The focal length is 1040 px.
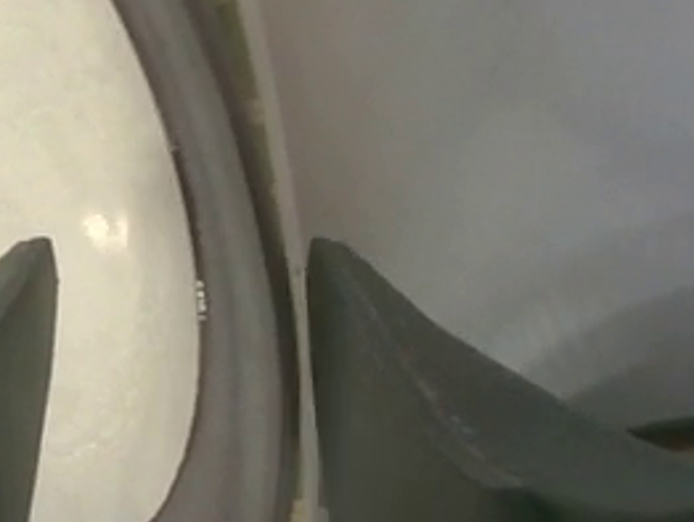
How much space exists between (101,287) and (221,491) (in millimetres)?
41

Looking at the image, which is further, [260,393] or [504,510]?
[260,393]

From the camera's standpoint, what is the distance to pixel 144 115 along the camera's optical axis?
0.154m

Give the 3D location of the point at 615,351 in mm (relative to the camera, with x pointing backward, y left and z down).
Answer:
(-179, -43, 14)

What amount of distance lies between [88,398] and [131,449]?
0.043 ft

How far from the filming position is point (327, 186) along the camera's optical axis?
0.200 meters

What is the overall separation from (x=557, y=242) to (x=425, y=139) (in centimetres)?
2.8

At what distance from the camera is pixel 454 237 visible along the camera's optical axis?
0.617ft

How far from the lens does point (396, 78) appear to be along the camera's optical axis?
184 mm

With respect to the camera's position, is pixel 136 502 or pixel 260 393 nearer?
pixel 260 393

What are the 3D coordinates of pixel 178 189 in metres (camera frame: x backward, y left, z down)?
(-0.152, 0.025, -0.011)

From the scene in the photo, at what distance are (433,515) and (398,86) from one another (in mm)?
114

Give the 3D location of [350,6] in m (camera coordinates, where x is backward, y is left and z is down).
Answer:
(-0.184, -0.001, -0.046)

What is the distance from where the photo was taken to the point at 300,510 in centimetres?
17.8

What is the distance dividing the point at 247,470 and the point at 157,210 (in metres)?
0.042

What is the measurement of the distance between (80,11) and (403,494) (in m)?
0.098

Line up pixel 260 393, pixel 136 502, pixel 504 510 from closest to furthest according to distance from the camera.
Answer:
pixel 504 510
pixel 260 393
pixel 136 502

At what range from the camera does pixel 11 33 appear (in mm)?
169

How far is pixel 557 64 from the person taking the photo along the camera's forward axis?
16.8 cm

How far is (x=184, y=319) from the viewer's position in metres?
0.164

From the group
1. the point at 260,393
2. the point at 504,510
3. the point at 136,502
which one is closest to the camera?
the point at 504,510

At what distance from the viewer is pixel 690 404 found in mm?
175
